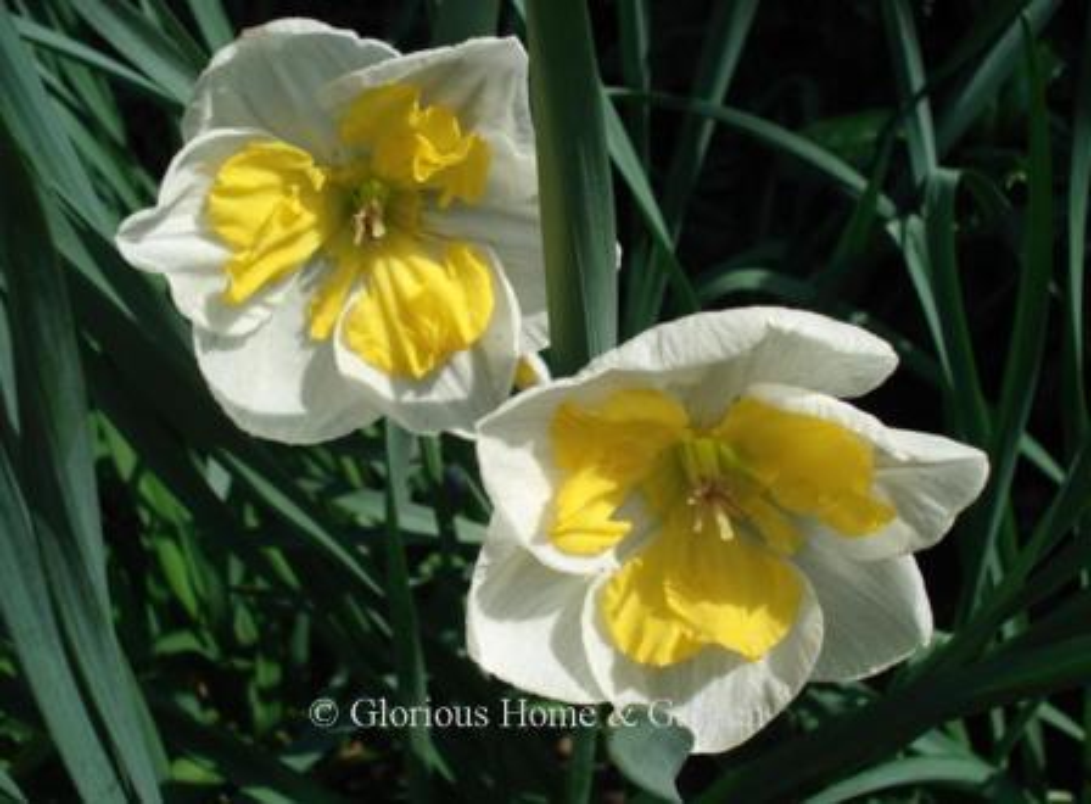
What distance is the white daffodil flower at 712,522 from the camera at? I need it in cm.
about 40.9 centimetres
Let me know the depth of the white petal at 753,356. I need it in cm.
about 38.3 centimetres
Pixel 325,86 is less than 60 centimetres from camera, true? True or false?
true
Where along the depth axis is pixel 614,490, counting from the camera? I need it in cm.
about 39.7 centimetres
